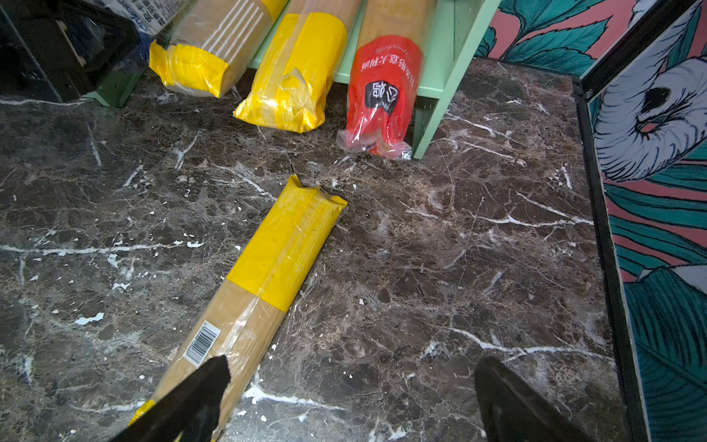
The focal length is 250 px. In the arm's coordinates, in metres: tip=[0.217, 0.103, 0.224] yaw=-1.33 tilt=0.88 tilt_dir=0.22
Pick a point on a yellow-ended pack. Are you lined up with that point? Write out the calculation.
Yellow-ended pack: pixel (285, 102)
Spot straight below the gripper: (343, 353)
Error right in the image ≈ -0.054 m
Error up in the image ≈ 0.195 m
Image right, in the arm's axes = (cos(yaw), sin(yaw)) = (cos(-1.33), sin(-1.33)) = (0.238, -0.971)
Image up, in the arm's axes = (-sin(yaw), cos(yaw)) = (0.971, 0.238)
Move = error right × image right + error up × image up = -0.054 × (0.238, -0.971) + 0.195 × (0.971, 0.238) = (0.176, 0.099) m
Target = tip + move = (0.217, 0.103) + (0.176, 0.099) = (0.393, 0.202) m
Distance to move = √(0.176² + 0.099²) = 0.202 m
Lined up (within 0.02 m)? 0.202 ≥ 0.02, so no
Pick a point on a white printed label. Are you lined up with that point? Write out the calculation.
White printed label: pixel (202, 343)
Spot straight below the gripper: (343, 353)
Error right in the image ≈ -0.152 m
Error up in the image ≈ 0.011 m
Image right, in the arm's axes = (cos(yaw), sin(yaw)) = (cos(-1.33), sin(-1.33)) = (0.238, -0.971)
Image up, in the arm's axes = (-sin(yaw), cos(yaw)) = (0.971, 0.238)
Move = error right × image right + error up × image up = -0.152 × (0.238, -0.971) + 0.011 × (0.971, 0.238) = (-0.025, 0.150) m
Target = tip + move = (0.217, 0.103) + (-0.025, 0.150) = (0.192, 0.253) m
Distance to move = √((-0.025)² + 0.150²) = 0.152 m
Lined up (within 0.02 m)? 0.152 ≥ 0.02, so no
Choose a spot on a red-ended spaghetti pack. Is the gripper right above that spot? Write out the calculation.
Red-ended spaghetti pack: pixel (386, 71)
Spot straight below the gripper: (343, 353)
Error right in the image ≈ 0.035 m
Error up in the image ≈ 0.212 m
Image right, in the arm's axes = (cos(yaw), sin(yaw)) = (cos(-1.33), sin(-1.33)) = (0.238, -0.971)
Image up, in the arm's axes = (-sin(yaw), cos(yaw)) = (0.971, 0.238)
Move = error right × image right + error up × image up = 0.035 × (0.238, -0.971) + 0.212 × (0.971, 0.238) = (0.214, 0.016) m
Target = tip + move = (0.217, 0.103) + (0.214, 0.016) = (0.431, 0.119) m
Distance to move = √(0.214² + 0.016²) = 0.215 m
Lined up (within 0.02 m)? 0.215 ≥ 0.02, so no
